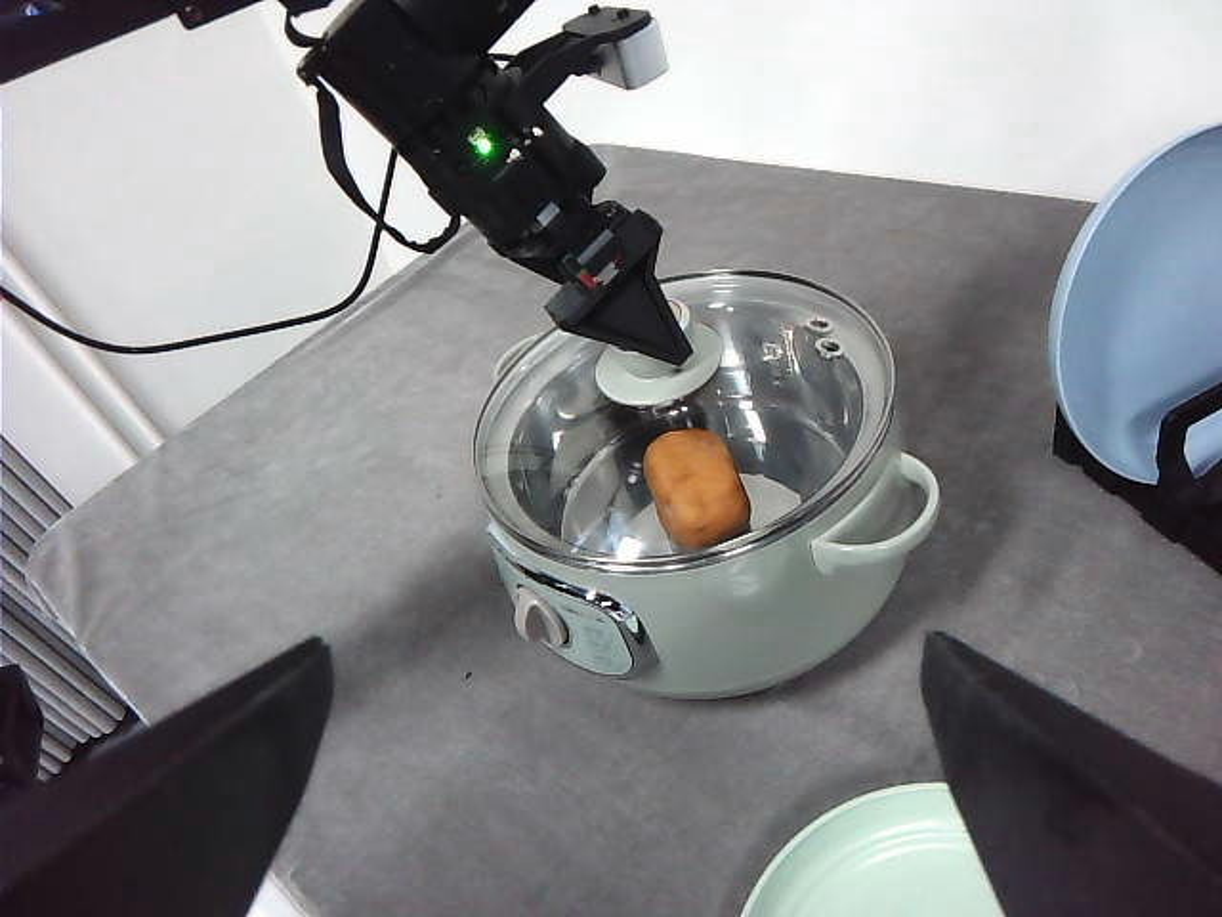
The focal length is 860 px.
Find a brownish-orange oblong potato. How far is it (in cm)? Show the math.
Location: (694, 478)
Edges: (655, 500), (738, 472)
Apparent span = √((738 - 655)² + (500 - 472)²) = 88 px
Actual span ≈ 5.1 cm
Distance = focal length × actual span / apparent span = 860 × 5.1 / 88 = 49.8 cm
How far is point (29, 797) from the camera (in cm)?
8.1
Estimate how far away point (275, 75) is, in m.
1.397
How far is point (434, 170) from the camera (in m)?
0.380
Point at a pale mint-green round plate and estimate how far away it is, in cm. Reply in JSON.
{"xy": [888, 854], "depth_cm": 40.8}
